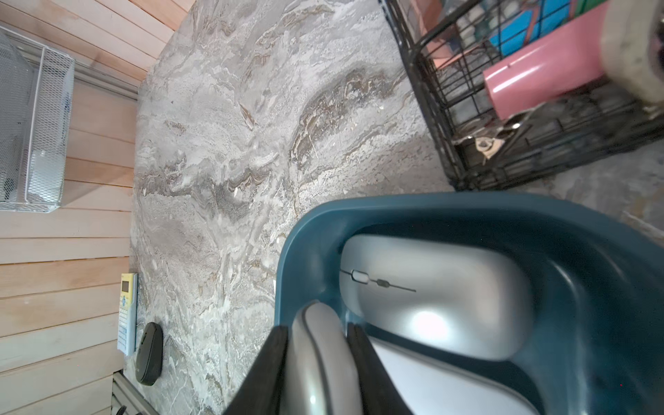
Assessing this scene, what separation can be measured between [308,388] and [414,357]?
0.346ft

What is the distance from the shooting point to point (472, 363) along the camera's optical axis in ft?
0.44

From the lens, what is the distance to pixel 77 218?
0.58 m

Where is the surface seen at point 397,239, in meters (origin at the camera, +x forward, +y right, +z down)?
(0.148, 0.050, 0.021)

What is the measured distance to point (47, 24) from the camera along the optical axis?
1.616 ft

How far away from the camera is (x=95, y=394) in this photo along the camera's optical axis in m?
0.57

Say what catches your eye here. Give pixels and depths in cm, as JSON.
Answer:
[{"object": "storage box", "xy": [312, 244], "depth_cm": 15.7}, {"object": "clamped silver mouse", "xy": [315, 359], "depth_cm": 6.4}]

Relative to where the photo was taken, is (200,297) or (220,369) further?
(200,297)

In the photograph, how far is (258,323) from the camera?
260 mm

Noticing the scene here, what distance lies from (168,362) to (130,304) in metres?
0.20

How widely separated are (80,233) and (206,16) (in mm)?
580

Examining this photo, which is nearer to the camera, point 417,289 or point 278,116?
point 417,289

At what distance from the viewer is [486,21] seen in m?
0.13

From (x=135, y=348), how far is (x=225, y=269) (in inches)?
15.84

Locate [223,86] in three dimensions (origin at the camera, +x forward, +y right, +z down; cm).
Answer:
(34.5, -14.1, -16.3)

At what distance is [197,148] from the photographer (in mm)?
381

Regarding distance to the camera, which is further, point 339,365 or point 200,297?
point 200,297

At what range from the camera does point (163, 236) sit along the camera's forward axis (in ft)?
1.47
